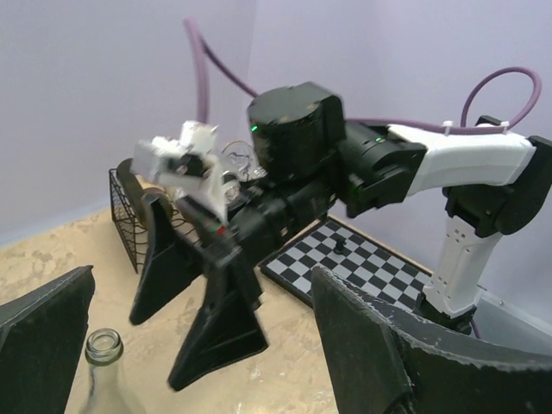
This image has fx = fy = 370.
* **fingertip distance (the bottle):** 24 cm
